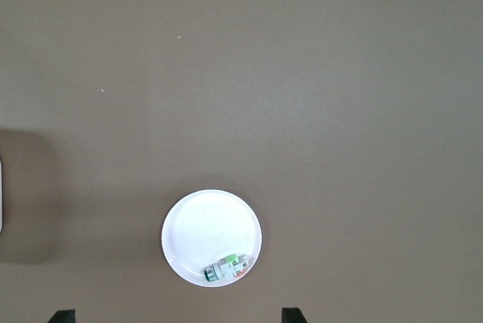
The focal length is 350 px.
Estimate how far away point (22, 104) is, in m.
0.644
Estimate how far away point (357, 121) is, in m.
0.626
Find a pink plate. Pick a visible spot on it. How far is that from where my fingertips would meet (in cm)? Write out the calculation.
Where the fingertips would meet: at (179, 315), depth ~ 16.4 cm
Pink plate: at (205, 223), depth ~ 65.8 cm
Ahead = object depth - fingertip depth = 65.8 - 16.4 = 49.4 cm
Right of the fingertips ~ 1.6 cm
Down from the fingertips ~ 0.6 cm
Total distance = sqrt(ahead**2 + right**2 + down**2) = sqrt(49.4**2 + 1.6**2 + 0.6**2) = 49.4 cm
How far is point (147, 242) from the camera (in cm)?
67.0
